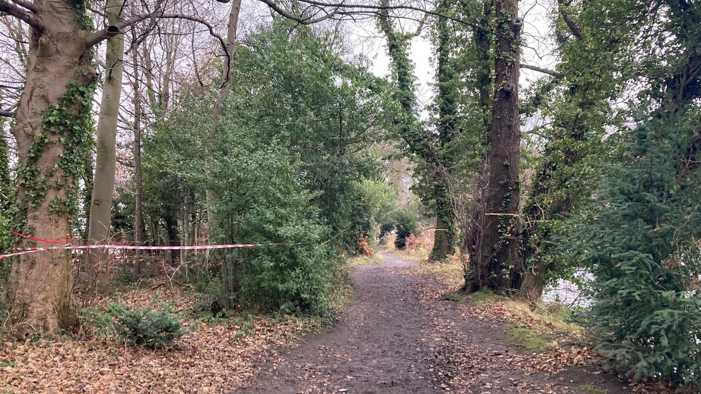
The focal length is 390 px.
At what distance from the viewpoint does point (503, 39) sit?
360 inches

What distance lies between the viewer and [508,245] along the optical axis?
8883mm

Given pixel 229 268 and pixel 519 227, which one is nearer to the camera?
pixel 229 268

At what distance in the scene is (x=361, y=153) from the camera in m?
11.1

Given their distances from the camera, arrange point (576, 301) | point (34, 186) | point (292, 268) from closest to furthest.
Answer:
1. point (34, 186)
2. point (576, 301)
3. point (292, 268)

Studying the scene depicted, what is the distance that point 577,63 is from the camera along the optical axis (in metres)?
7.25

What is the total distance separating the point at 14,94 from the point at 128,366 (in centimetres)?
726

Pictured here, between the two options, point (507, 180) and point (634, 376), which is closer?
point (634, 376)

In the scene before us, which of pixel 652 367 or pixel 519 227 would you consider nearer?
pixel 652 367

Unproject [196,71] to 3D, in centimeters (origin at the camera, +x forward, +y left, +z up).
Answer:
(1090, 434, 354)

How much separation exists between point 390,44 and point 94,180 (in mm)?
10369

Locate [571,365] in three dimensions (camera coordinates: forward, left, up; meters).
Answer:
(4.54, -2.60, -1.98)

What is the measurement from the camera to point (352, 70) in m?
11.0

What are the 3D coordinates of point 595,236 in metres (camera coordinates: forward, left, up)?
(4.37, -2.77, -0.45)

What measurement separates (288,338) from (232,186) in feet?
8.92

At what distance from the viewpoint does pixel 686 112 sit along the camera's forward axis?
412 cm

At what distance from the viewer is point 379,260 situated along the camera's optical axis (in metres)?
21.8

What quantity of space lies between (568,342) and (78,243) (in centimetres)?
723

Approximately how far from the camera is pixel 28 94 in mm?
4785

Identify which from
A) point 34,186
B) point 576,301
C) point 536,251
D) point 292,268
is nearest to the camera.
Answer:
point 34,186

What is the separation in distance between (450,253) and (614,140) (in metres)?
12.3

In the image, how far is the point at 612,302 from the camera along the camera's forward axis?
3990 millimetres

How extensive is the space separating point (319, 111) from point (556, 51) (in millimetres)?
6661
